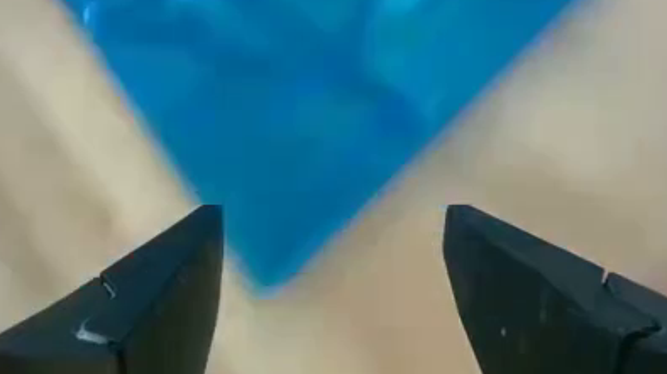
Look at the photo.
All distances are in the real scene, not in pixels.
The Euclidean distance from the spot at [322, 276] to the spot at [544, 173] measures 74 mm.
The Euclidean distance from the spot at [435, 319] to the spot at [488, 195] measures 38 mm.
The Euclidean distance from the spot at [214, 366] to the spot at [512, 192] measures 123 mm.
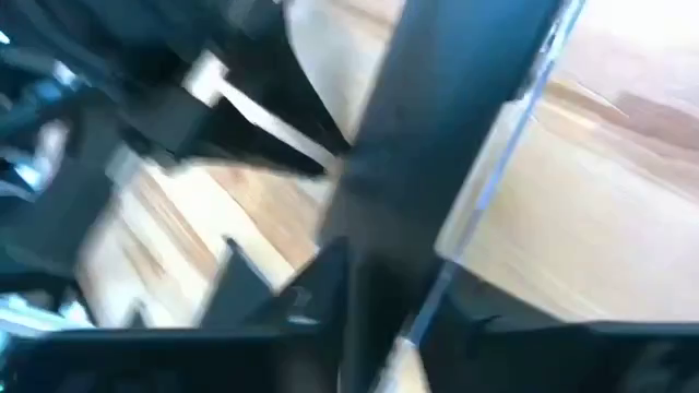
The Euclidean distance from the spot at [673, 152] to the spot at [175, 274] measures 314 mm.
The Euclidean distance from the spot at [510, 252] to the spot at [202, 240] measures 216 mm.
The Euclidean distance from the spot at [279, 308] to the spot at [538, 306] measures 118 mm.
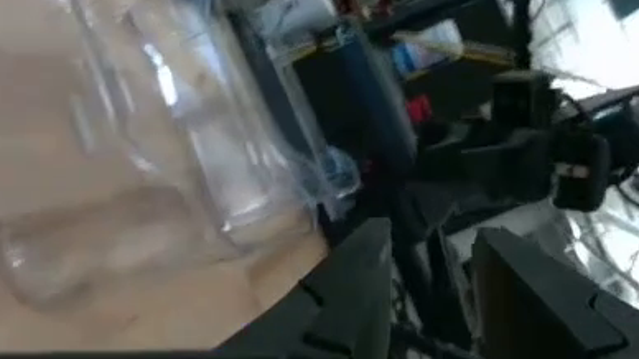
The Euclidean distance from the spot at [567, 275] to the spot at [364, 300] measures 30 mm.
The Euclidean distance from the spot at [190, 205] to the spot at [542, 274] measures 331 mm.
The Euclidean distance from the spot at [68, 99] to the spot at [504, 93] measures 336 mm.
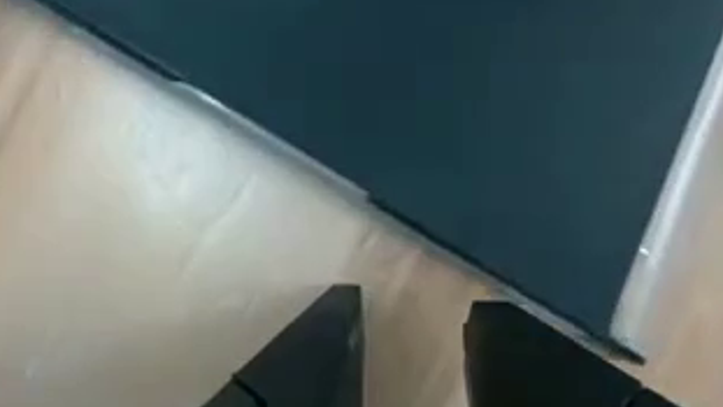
The Euclidean distance from the spot at [103, 229] to the spot at [119, 387] measures 20 mm.
The Euclidean distance from the spot at [663, 243] to the spot at [721, 336] measures 25 mm.
The Euclidean distance from the spot at [528, 366] to the spot at [356, 87] measures 45 mm.
